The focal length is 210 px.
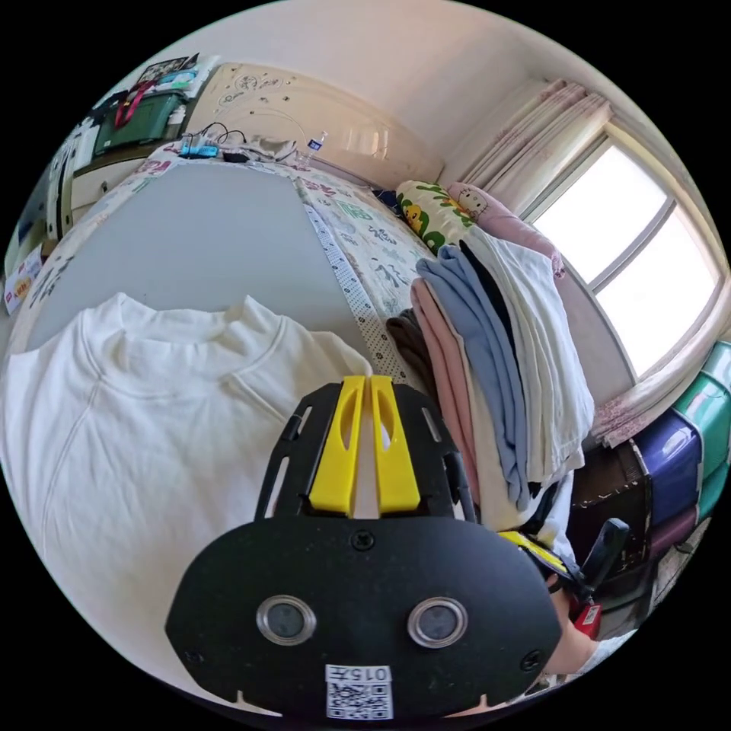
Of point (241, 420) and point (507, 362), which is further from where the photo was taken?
point (507, 362)

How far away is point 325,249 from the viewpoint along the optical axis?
0.486 metres

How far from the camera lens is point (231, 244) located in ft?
1.053

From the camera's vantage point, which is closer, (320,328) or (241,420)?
(241,420)

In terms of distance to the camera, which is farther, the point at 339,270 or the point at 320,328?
the point at 339,270

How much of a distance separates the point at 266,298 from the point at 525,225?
65.23 inches

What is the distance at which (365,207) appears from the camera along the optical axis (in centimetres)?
101.8

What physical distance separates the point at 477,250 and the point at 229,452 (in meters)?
0.447

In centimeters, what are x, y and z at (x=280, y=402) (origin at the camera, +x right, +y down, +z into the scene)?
(-9.5, 3.4, 22.1)

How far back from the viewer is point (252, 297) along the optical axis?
284 millimetres

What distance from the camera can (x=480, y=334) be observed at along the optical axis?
32.3cm

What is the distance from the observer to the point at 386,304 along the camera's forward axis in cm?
48.7

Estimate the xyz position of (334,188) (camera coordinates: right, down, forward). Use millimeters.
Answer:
(-198, -1101, 997)

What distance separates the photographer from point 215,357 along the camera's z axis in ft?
0.660

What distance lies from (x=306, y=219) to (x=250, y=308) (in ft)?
1.597

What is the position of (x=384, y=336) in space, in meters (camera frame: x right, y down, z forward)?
(0.033, -0.068, 0.408)

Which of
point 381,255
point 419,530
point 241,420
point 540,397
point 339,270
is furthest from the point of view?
point 381,255

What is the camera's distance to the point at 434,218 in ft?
3.795

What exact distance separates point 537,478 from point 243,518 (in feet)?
1.322

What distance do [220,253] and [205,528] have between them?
409 mm

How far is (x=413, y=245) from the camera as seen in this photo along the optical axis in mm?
998

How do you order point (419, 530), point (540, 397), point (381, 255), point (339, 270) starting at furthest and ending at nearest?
point (381, 255) > point (339, 270) > point (540, 397) > point (419, 530)

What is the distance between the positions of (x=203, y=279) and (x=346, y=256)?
14.96 inches
